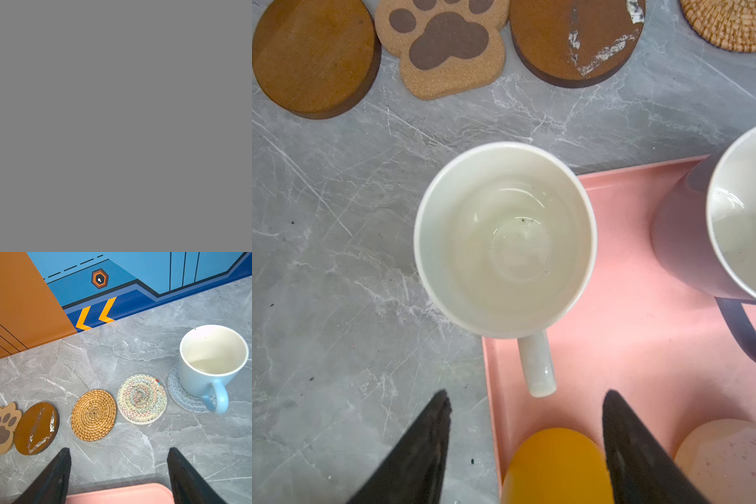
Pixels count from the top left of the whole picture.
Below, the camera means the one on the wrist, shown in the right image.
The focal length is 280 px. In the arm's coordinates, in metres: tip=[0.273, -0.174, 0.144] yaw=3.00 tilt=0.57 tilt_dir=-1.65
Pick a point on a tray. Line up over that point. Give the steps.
Tray: at (635, 340)
Spot straight below the gripper: (527, 371)
Gap right in the picture ≈ 0.082 m
Gap up in the picture ≈ -0.006 m, ignoring height (the point only appears above the landing spot because of the viewpoint)
Picture right, in the arm's axes = (cos(yaw), sin(yaw)) = (cos(3.00), sin(3.00)) = (-0.990, 0.141)
Picture up, in the arm's axes = (-sin(yaw), cos(yaw)) = (-0.141, -0.990)
Move = gap right × picture right + gap up × picture up = 0.082 × (-0.990, 0.141) + (-0.006) × (-0.141, -0.990) = (-0.080, 0.018) m
New position = tip + move = (0.273, -0.174) + (-0.080, 0.018) = (0.193, -0.156) m
Length of the move = √((-0.080)² + 0.018²) = 0.082 m
Lined up already (within 0.02 m)? 0.082 ≥ 0.02, so no
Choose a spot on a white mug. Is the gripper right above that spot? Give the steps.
White mug: at (504, 240)
Spot straight below the gripper: (527, 371)
Gap right in the picture ≈ -0.019 m
Gap up in the picture ≈ 0.068 m
Picture right, in the arm's axes = (cos(yaw), sin(yaw)) = (cos(3.00), sin(3.00)) = (-0.990, 0.141)
Picture up, in the arm's axes = (-sin(yaw), cos(yaw)) = (-0.141, -0.990)
Move = gap right × picture right + gap up × picture up = -0.019 × (-0.990, 0.141) + 0.068 × (-0.141, -0.990) = (0.009, -0.070) m
New position = tip + move = (0.273, -0.174) + (0.009, -0.070) = (0.282, -0.244) m
Length of the move = √(0.009² + (-0.070)²) = 0.071 m
Lined up (within 0.02 m)? 0.071 ≥ 0.02, so no
